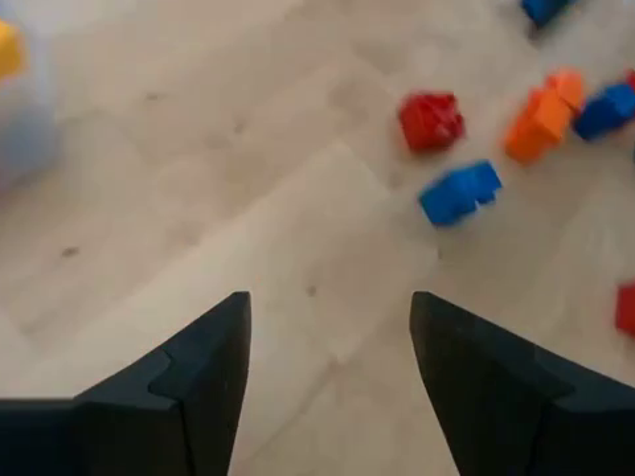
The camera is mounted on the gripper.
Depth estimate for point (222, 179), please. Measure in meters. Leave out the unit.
0.229

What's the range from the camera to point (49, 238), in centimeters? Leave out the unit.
19.0

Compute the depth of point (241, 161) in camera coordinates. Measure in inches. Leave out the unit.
9.3

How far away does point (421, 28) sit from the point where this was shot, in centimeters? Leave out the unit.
32.6

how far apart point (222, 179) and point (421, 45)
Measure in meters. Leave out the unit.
0.190

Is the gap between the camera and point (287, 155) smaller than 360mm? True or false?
true

